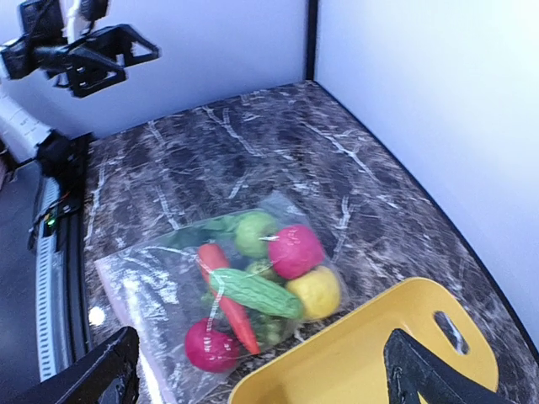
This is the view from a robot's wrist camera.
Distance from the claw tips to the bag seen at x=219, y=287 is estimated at 269 mm.
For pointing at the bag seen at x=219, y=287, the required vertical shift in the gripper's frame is down.
